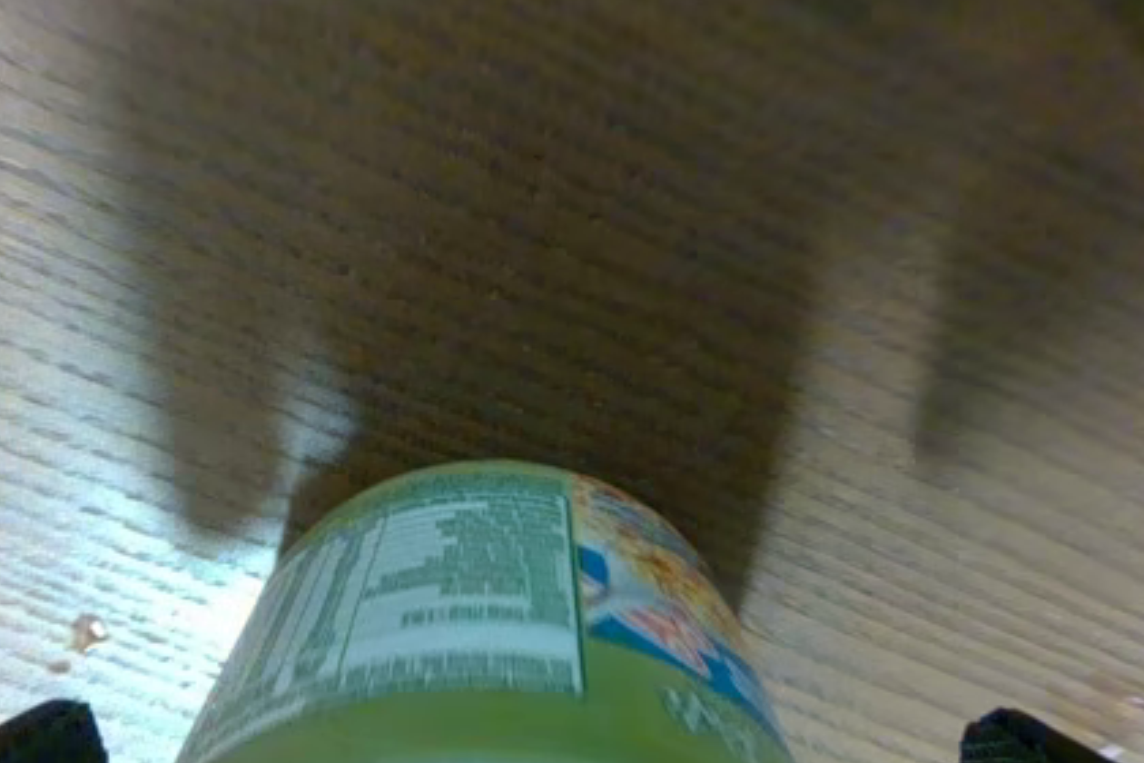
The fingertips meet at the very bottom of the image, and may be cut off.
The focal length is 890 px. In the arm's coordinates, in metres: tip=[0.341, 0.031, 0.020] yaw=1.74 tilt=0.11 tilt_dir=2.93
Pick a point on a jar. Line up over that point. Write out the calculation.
Jar: pixel (497, 688)
Spot straight below the gripper: (512, 597)
Offset right in the image ≈ -0.002 m
Offset up in the image ≈ 0.023 m, ignoring height (the point only appears below the landing spot because of the viewpoint)
Image right, in the arm's axes = (cos(yaw), sin(yaw)) = (cos(1.74), sin(1.74)) = (-0.168, 0.986)
Image up, in the arm's axes = (-sin(yaw), cos(yaw)) = (-0.986, -0.168)
Move = offset right * image right + offset up * image up = -0.002 * (-0.168, 0.986) + 0.023 * (-0.986, -0.168) = (-0.022, -0.006) m
Goal = tip + move = (0.341, 0.031) + (-0.022, -0.006) = (0.319, 0.025) m
Length of the move = sqrt((-0.022)^2 + (-0.006)^2) = 0.023 m
Lined up to begin with (within 0.02 m)? 0.023 >= 0.02, so no
